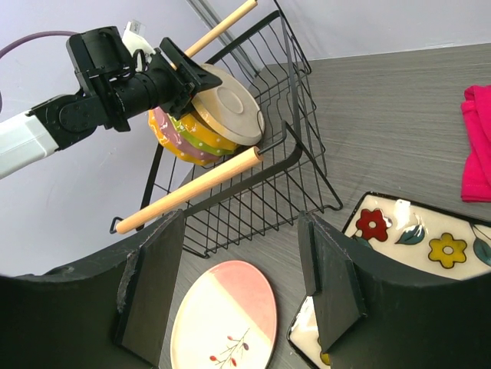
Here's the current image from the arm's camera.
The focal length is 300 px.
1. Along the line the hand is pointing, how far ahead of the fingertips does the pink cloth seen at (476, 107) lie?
roughly 23.4 centimeters
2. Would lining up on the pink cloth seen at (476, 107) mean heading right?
yes
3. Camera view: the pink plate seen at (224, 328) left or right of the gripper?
left
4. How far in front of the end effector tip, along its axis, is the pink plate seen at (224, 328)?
roughly 4.2 centimeters
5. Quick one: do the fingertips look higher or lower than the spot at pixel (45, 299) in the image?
higher
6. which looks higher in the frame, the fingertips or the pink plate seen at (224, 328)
the fingertips
